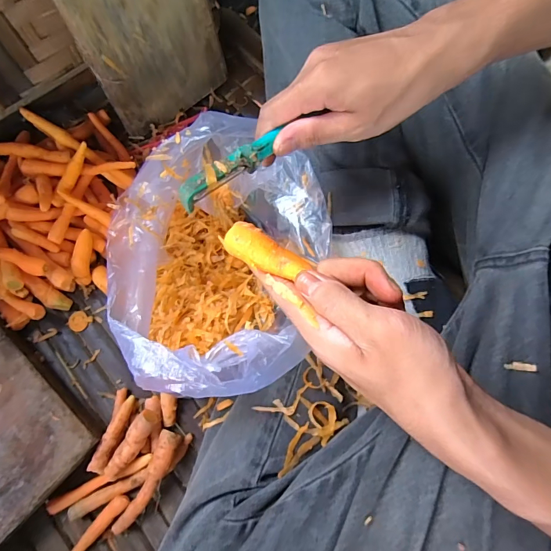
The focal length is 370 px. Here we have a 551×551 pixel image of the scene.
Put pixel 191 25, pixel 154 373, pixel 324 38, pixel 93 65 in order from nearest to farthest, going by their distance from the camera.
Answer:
pixel 154 373
pixel 324 38
pixel 93 65
pixel 191 25

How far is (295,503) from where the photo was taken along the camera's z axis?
0.826 feet

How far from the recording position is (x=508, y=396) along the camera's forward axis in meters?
0.269

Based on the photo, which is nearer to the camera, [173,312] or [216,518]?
[216,518]

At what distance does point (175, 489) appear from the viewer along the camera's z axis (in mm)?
375

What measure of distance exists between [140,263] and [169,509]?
0.248 meters

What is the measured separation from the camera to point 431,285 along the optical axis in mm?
349

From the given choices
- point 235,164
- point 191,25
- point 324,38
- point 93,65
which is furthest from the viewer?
point 191,25

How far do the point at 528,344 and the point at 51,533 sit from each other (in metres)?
0.443

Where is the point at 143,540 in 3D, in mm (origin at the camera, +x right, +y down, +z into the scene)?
(-129, 253, 362)

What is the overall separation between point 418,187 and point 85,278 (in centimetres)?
35.2

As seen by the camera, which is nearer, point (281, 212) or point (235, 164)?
point (235, 164)

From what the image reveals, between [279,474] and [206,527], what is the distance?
0.190 feet

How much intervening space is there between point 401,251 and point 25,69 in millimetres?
447

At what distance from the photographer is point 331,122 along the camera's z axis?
0.843 ft

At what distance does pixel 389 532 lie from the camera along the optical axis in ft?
0.821

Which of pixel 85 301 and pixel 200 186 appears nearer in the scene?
pixel 200 186

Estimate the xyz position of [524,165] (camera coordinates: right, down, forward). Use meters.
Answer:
(0.201, -0.092, 0.324)

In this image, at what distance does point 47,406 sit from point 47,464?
0.051m

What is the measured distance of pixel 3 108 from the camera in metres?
0.395

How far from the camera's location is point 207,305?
1.086 feet

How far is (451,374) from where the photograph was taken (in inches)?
8.07

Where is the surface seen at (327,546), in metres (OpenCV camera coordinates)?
(0.030, 0.165, 0.243)
